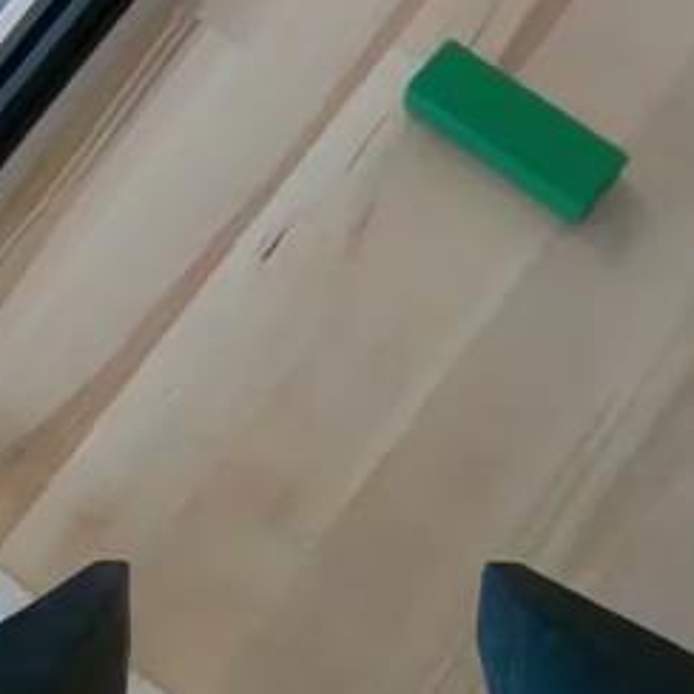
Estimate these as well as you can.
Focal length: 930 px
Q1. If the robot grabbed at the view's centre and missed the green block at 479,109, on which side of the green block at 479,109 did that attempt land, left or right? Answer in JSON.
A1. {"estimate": "left"}

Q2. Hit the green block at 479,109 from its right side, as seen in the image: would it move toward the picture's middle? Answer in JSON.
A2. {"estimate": "yes"}

